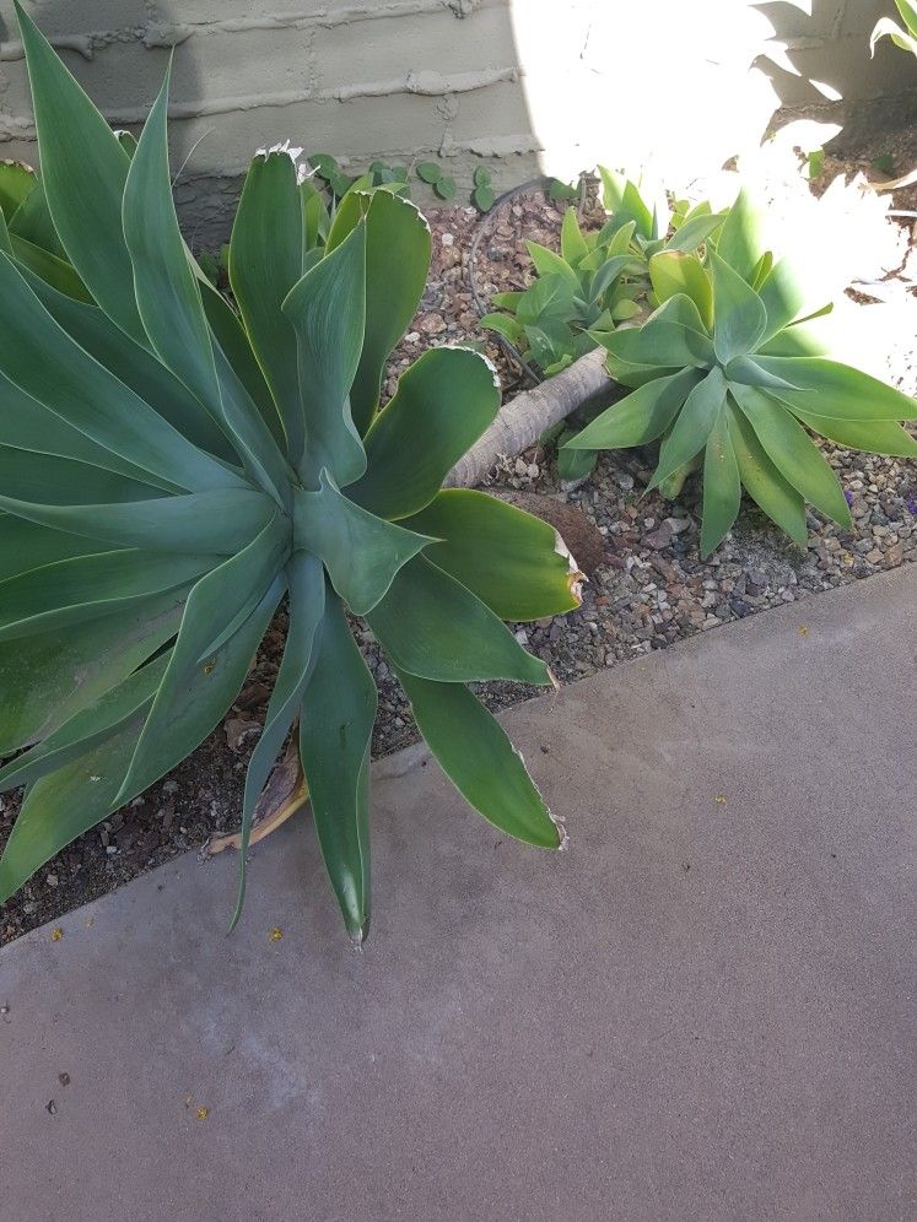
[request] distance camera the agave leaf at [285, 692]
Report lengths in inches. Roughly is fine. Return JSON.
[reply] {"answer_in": 50}
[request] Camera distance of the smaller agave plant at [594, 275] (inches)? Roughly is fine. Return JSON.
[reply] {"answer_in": 70}
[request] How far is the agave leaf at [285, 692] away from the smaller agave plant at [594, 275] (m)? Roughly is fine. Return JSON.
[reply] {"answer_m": 0.84}
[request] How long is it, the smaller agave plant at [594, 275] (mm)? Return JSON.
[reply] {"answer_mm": 341}
